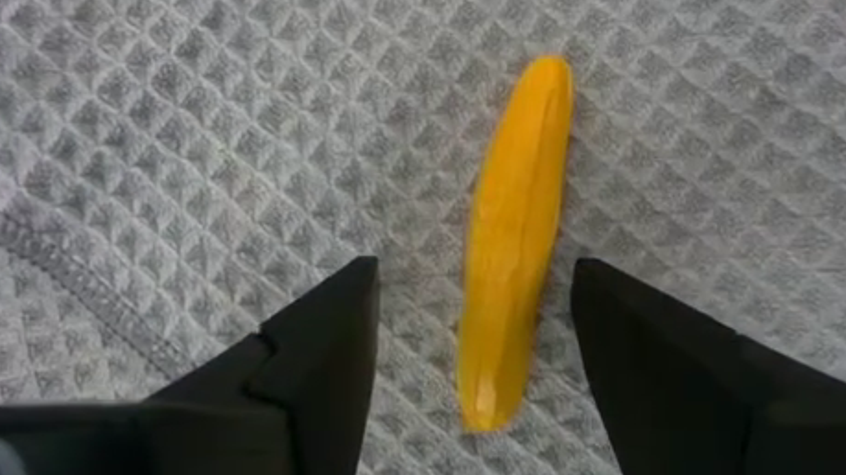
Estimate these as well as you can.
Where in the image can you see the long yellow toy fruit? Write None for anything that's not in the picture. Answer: (511, 242)
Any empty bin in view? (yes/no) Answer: No
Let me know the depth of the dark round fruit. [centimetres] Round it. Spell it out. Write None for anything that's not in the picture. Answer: None
